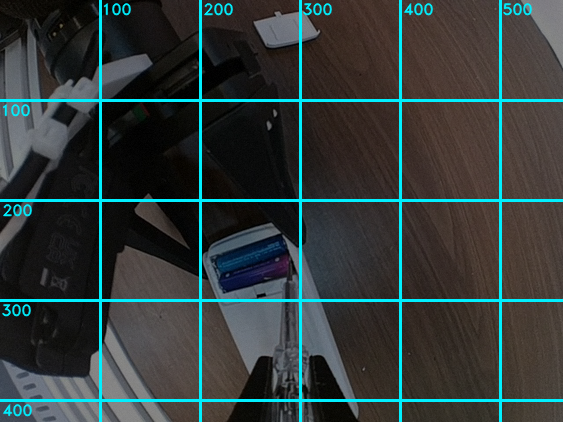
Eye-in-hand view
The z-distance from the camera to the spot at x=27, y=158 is 4.1 centimetres.
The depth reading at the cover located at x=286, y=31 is 22.3 centimetres.
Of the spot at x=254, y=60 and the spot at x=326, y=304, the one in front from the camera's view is the spot at x=254, y=60.
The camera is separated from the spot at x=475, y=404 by 22.4 centimetres.
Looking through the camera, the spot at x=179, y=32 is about 21.0 centimetres away.
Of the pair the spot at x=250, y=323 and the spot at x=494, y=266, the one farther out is the spot at x=494, y=266.
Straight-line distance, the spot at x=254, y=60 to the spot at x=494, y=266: 27.9 centimetres.
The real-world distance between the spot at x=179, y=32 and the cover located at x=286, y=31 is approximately 9.0 centimetres.
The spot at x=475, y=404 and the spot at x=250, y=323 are 27.3 centimetres apart.
